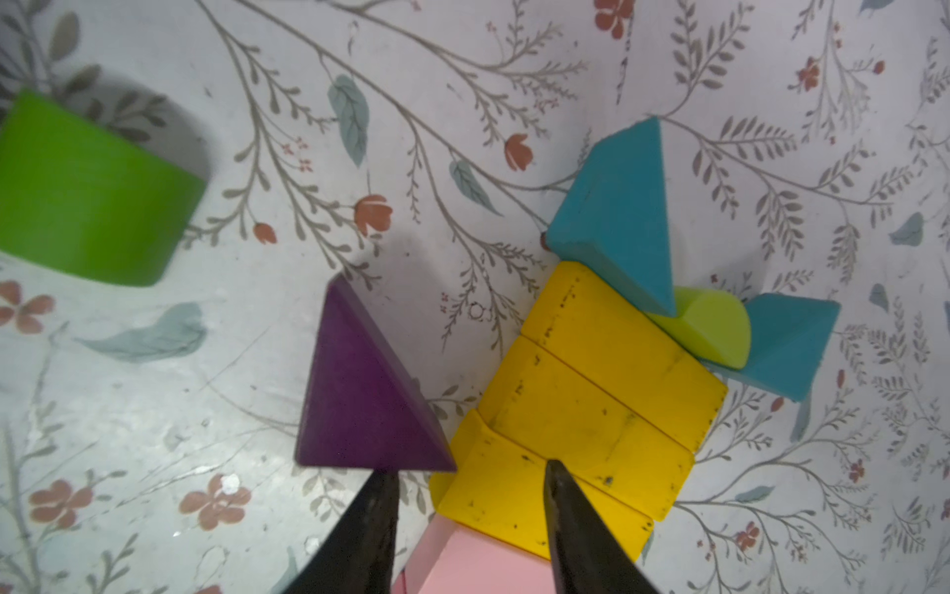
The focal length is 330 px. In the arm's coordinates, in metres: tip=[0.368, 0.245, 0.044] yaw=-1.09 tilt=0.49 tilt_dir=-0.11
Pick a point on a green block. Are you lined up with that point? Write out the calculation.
Green block: pixel (87, 205)
Where the gripper would land: (462, 457)
Error right in the image ≈ -0.086 m
Error up in the image ≈ 0.069 m
Image right, in the arm's axes = (cos(yaw), sin(yaw)) = (cos(-1.09), sin(-1.09)) = (0.462, -0.887)
Image up, in the arm's axes = (-sin(yaw), cos(yaw)) = (0.887, 0.462)
Move = error right × image right + error up × image up = -0.086 × (0.462, -0.887) + 0.069 × (0.887, 0.462) = (0.021, 0.108) m
New position = tip + move = (0.368, 0.245) + (0.021, 0.108) = (0.389, 0.353) m
Distance to move = √(0.021² + 0.108²) = 0.110 m
Lined up (within 0.02 m)? 0.110 ≥ 0.02, so no
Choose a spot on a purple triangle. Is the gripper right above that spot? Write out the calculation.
Purple triangle: pixel (365, 406)
Where the gripper would land: (462, 457)
Error right in the image ≈ -0.030 m
Error up in the image ≈ 0.021 m
Image right, in the arm's axes = (cos(yaw), sin(yaw)) = (cos(-1.09), sin(-1.09)) = (0.462, -0.887)
Image up, in the arm's axes = (-sin(yaw), cos(yaw)) = (0.887, 0.462)
Move = error right × image right + error up × image up = -0.030 × (0.462, -0.887) + 0.021 × (0.887, 0.462) = (0.005, 0.036) m
New position = tip + move = (0.368, 0.245) + (0.005, 0.036) = (0.373, 0.281) m
Distance to move = √(0.005² + 0.036²) = 0.036 m
Lined up (within 0.02 m)? 0.036 ≥ 0.02, so no
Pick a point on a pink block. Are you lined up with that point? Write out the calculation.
Pink block: pixel (482, 567)
Where the gripper would land: (462, 457)
Error right in the image ≈ 0.007 m
Error up in the image ≈ -0.038 m
Image right, in the arm's axes = (cos(yaw), sin(yaw)) = (cos(-1.09), sin(-1.09)) = (0.462, -0.887)
Image up, in the arm's axes = (-sin(yaw), cos(yaw)) = (0.887, 0.462)
Move = error right × image right + error up × image up = 0.007 × (0.462, -0.887) + (-0.038) × (0.887, 0.462) = (-0.030, -0.024) m
New position = tip + move = (0.368, 0.245) + (-0.030, -0.024) = (0.338, 0.221) m
Distance to move = √((-0.030)² + (-0.024)²) = 0.038 m
Lined up (within 0.02 m)? 0.038 ≥ 0.02, so no
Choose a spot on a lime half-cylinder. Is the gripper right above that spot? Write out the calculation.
Lime half-cylinder: pixel (714, 329)
Where the gripper would land: (462, 457)
Error right in the image ≈ 0.082 m
Error up in the image ≈ 0.038 m
Image right, in the arm's axes = (cos(yaw), sin(yaw)) = (cos(-1.09), sin(-1.09)) = (0.462, -0.887)
Image up, in the arm's axes = (-sin(yaw), cos(yaw)) = (0.887, 0.462)
Move = error right × image right + error up × image up = 0.082 × (0.462, -0.887) + 0.038 × (0.887, 0.462) = (0.072, -0.055) m
New position = tip + move = (0.368, 0.245) + (0.072, -0.055) = (0.440, 0.190) m
Distance to move = √(0.072² + (-0.055)²) = 0.091 m
Lined up (within 0.02 m)? 0.091 ≥ 0.02, so no
